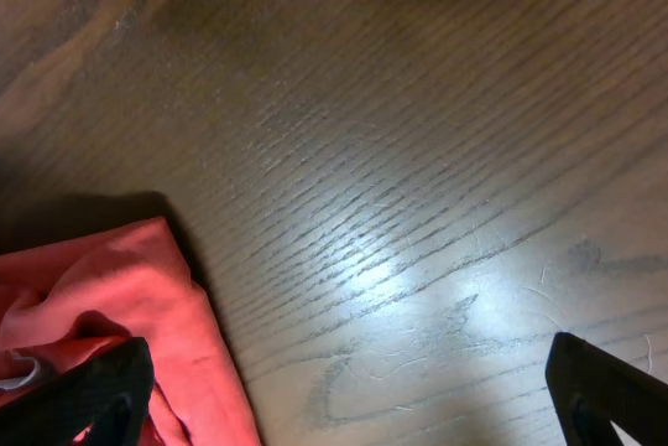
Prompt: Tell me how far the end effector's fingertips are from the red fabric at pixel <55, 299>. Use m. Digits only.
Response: 0.160

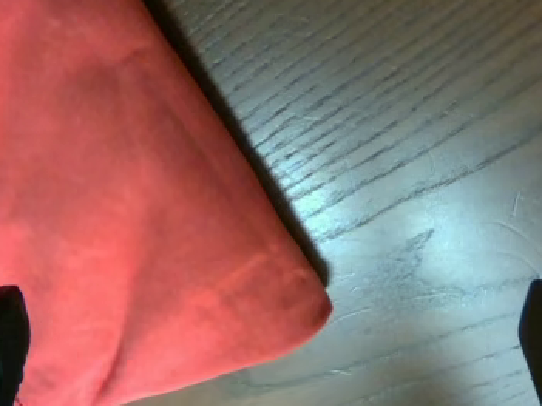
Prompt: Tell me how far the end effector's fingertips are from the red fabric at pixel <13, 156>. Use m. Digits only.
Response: 0.134

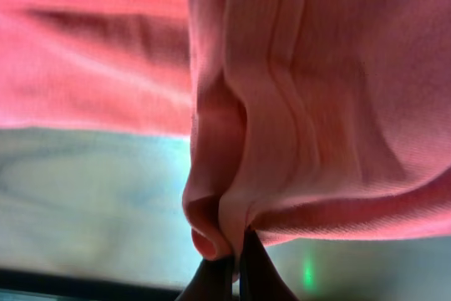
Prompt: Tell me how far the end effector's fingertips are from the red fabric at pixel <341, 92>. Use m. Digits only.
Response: 0.072

